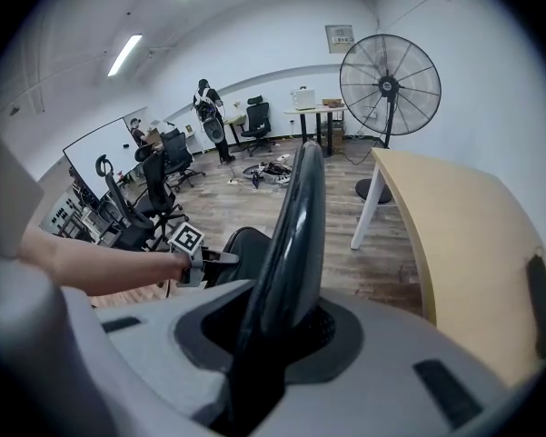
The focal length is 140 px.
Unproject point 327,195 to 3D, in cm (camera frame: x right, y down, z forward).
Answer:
(61.2, -25.5, 146.7)

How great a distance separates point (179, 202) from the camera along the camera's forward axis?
6.929 ft

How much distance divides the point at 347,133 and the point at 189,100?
13.347 ft

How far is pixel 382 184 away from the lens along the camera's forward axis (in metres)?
0.550

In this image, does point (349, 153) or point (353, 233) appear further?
point (349, 153)

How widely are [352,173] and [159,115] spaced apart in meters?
5.621

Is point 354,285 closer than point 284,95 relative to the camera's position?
Yes

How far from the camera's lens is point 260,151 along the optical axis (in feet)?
9.193

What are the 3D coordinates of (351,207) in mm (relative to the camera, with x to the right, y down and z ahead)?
(797, -110, 1286)

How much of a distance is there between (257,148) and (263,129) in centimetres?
57.0

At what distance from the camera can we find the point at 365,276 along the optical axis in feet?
2.773

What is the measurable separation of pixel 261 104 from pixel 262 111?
0.646ft

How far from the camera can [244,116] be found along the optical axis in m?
2.779

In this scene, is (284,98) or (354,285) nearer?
(354,285)

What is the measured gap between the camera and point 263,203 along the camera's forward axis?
5.219 ft

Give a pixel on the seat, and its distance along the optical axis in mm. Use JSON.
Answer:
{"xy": [244, 248], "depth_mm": 412}

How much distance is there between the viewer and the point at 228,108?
2.728 m

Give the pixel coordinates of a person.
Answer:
(209, 106)

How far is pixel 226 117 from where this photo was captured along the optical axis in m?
2.916

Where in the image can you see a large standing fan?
(389,79)
